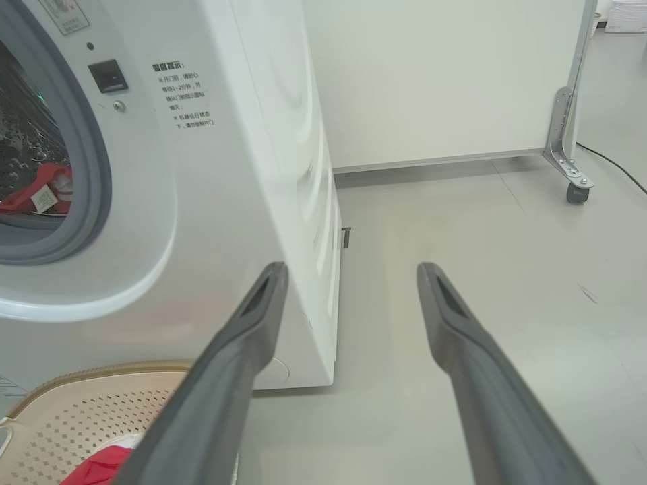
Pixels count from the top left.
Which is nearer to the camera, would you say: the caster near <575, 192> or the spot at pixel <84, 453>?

the spot at pixel <84, 453>

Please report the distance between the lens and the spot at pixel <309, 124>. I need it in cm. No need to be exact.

49 cm

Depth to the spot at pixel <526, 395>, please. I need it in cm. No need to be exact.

6 cm

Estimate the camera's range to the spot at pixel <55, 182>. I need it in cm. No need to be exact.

39 cm

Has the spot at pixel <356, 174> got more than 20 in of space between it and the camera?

yes

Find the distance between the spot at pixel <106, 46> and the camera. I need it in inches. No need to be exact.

9 in

